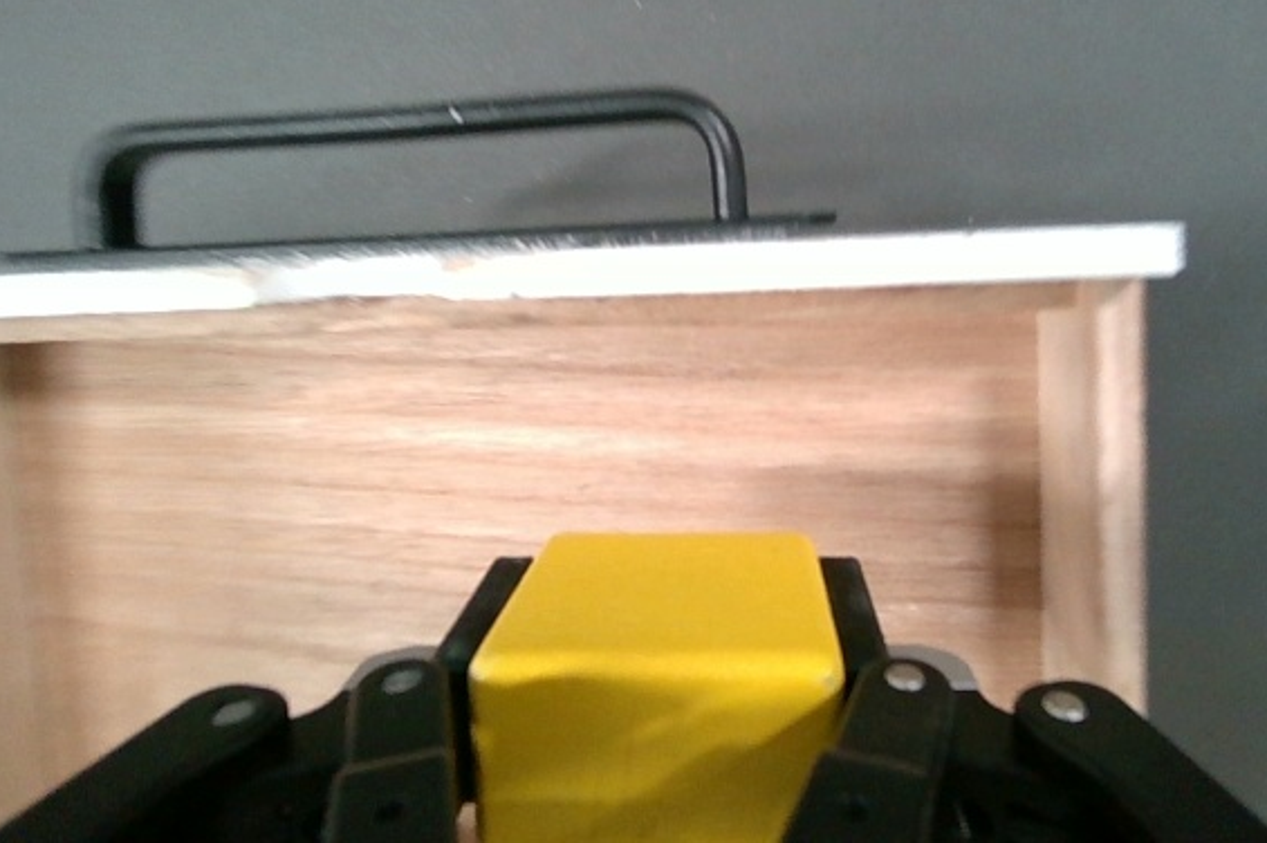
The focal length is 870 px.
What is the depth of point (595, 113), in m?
0.20
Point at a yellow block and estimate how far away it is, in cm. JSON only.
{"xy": [655, 675], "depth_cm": 10.7}
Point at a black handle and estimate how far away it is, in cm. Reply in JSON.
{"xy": [108, 220], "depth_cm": 21.5}
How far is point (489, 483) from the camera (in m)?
0.24
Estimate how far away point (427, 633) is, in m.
0.24
